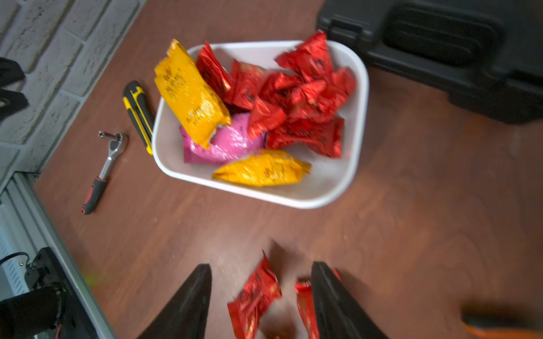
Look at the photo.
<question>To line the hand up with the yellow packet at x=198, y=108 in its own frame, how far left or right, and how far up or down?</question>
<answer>You'd move 76 mm to the left and 45 mm up.</answer>
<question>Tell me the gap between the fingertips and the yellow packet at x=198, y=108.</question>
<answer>Close to 185 mm.</answer>
